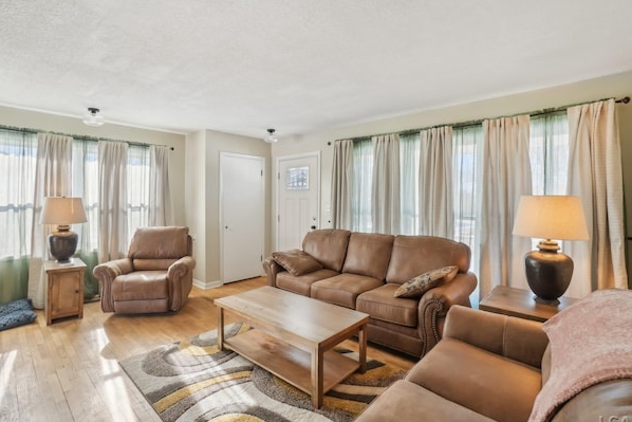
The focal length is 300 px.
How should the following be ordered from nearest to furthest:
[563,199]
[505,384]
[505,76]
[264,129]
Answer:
[505,384] < [563,199] < [505,76] < [264,129]

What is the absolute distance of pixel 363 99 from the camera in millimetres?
3241

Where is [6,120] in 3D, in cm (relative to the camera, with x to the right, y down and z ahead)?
(-356, -105, 333)

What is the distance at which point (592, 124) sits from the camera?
257cm

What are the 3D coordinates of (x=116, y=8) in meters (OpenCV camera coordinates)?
(-1.12, -1.13, 1.62)

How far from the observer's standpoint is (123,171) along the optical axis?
161 inches

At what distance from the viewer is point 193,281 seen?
15.5 feet

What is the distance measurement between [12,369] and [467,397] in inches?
125

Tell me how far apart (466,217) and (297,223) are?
2.55 meters

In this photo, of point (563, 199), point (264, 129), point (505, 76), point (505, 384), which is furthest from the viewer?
point (264, 129)

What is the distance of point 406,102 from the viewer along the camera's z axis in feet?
10.9

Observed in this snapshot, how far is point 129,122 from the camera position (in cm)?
407

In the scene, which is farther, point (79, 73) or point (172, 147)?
point (172, 147)

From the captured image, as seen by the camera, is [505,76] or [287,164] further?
[287,164]

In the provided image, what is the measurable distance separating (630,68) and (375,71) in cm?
202

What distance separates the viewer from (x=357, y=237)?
367 centimetres

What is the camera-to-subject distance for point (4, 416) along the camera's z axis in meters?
1.79

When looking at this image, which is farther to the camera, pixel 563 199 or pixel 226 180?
pixel 226 180

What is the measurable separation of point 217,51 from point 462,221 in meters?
2.88

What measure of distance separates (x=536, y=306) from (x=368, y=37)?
2225 mm

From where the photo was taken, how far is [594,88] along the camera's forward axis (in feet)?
8.63

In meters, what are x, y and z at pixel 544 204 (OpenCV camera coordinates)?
(1.67, -0.05, 2.24)

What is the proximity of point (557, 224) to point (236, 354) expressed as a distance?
268 centimetres
